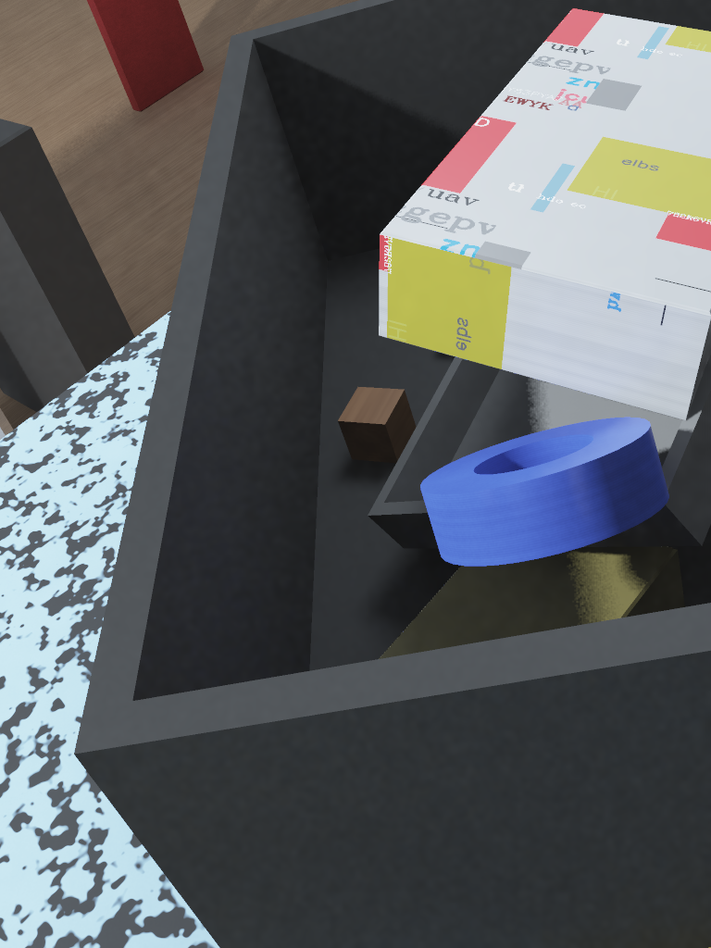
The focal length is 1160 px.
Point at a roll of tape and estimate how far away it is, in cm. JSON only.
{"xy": [546, 492], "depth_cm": 27.3}
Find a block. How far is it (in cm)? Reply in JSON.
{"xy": [377, 424], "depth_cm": 44.8}
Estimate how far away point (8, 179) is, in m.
1.486
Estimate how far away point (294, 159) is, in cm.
55.0
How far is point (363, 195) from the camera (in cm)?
56.2
